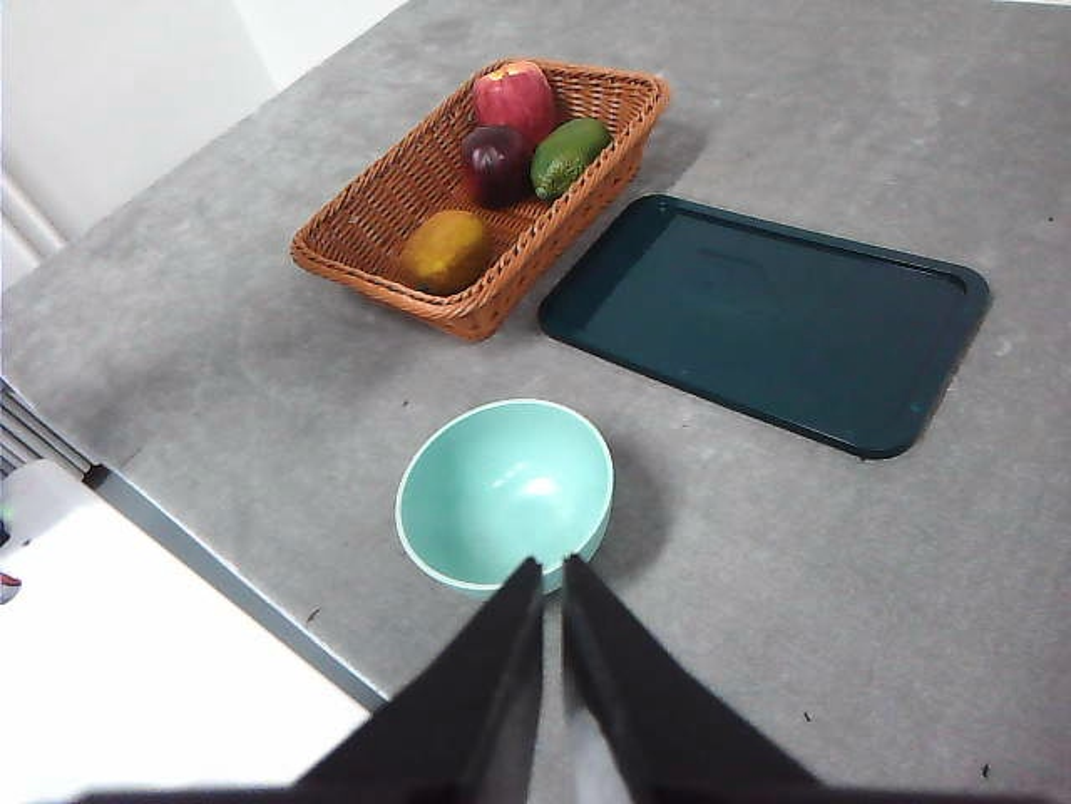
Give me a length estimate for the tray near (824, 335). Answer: 26.7 centimeters.
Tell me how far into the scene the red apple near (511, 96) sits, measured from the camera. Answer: 62.4 centimeters.
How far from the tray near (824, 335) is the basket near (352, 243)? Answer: 36.9 centimeters.
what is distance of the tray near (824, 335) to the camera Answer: 48.4 centimeters.
